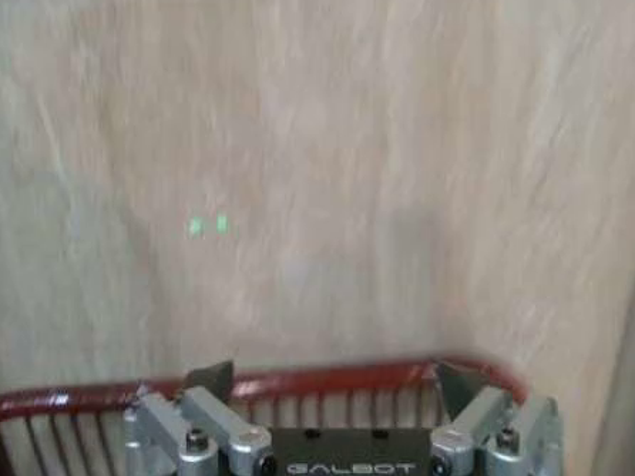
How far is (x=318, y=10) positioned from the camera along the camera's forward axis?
267mm

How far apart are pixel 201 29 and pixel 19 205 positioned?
16.2 centimetres

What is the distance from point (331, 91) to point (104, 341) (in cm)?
22.5

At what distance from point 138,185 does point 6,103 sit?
3.50 inches

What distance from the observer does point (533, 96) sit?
0.282 metres

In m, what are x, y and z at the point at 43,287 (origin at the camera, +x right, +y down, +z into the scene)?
(-0.202, 0.027, 0.337)

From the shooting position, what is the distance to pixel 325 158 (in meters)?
0.299

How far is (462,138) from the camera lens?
294 mm

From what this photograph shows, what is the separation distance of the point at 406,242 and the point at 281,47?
0.425ft

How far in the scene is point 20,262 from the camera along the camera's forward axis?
0.330 meters

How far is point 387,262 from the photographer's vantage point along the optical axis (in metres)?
0.325

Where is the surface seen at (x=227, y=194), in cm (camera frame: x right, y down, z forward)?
(-6.1, -2.3, 31.0)

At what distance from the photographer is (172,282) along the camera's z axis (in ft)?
1.094

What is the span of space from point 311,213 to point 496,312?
146mm

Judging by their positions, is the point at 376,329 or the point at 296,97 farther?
the point at 376,329

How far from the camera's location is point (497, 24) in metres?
0.268

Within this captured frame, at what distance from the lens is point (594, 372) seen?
1.163 feet

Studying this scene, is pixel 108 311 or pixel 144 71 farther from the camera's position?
pixel 108 311

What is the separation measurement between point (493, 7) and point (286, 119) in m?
0.131

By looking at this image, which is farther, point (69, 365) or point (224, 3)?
point (69, 365)

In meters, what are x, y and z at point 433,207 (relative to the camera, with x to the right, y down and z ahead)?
(0.078, -0.016, 0.310)
